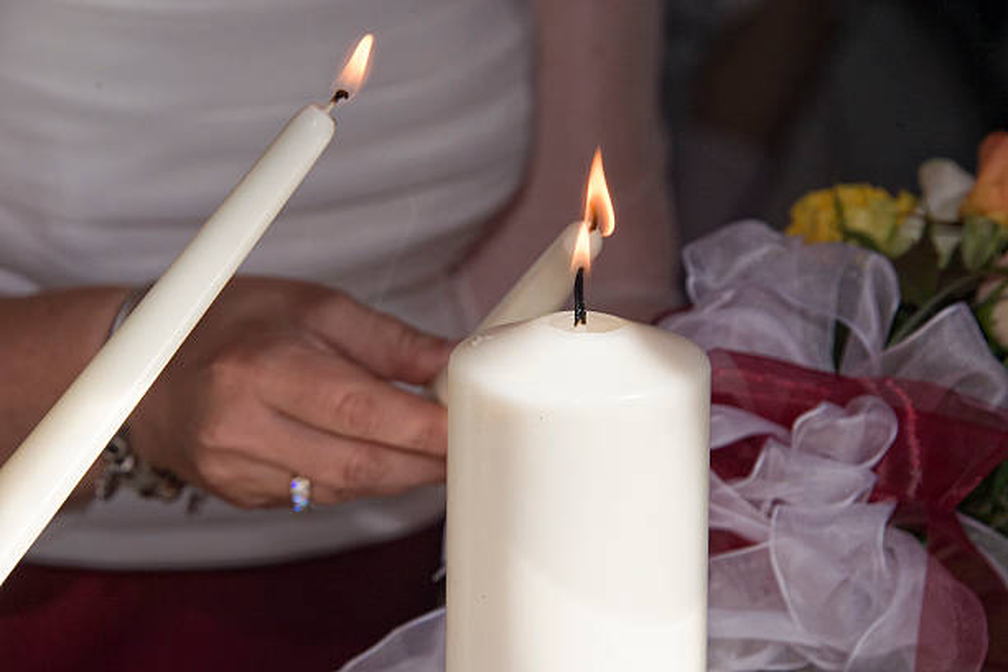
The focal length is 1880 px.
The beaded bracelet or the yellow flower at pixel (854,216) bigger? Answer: the beaded bracelet
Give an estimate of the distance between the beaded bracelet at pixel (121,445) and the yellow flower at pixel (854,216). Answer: approx. 286 millimeters
